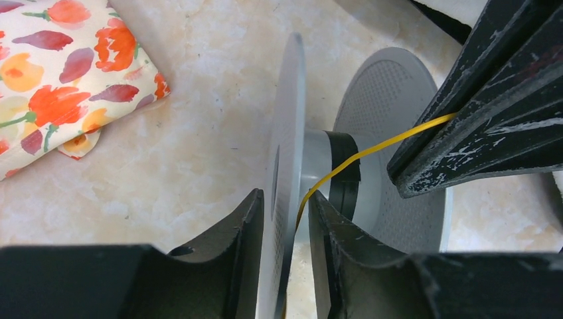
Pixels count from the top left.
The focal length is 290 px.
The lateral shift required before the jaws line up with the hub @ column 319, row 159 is 2 centimeters right.
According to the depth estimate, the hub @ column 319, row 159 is 18 centimeters from the camera.
